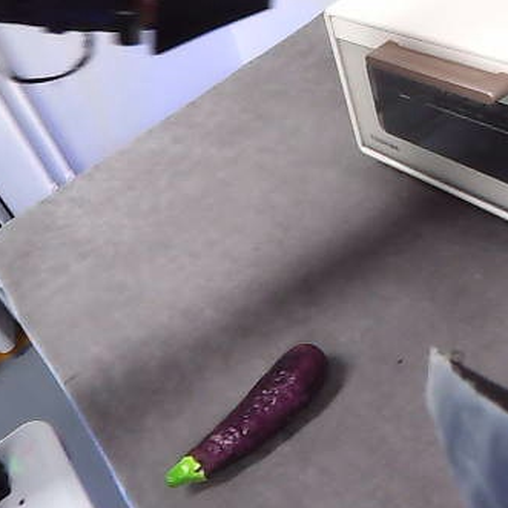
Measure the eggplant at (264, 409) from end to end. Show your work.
Physical span ≈ 15.2 cm
Edge pixels: (191, 483), (321, 353)
Apparent span = √((321 − 191)² + (483 − 353)²) = 184 px
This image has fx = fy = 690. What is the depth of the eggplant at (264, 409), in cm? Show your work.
Distance = focal length × physical span ÷ apparent span = 690 × 15.2 ÷ 184 = 57.0 cm
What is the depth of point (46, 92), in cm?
155.7
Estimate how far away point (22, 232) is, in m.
0.935
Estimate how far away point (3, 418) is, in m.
1.804
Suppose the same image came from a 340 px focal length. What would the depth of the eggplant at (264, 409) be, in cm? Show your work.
Distance = focal length × physical span ÷ apparent span = 340 × 15.2 ÷ 184 = 28.1 cm
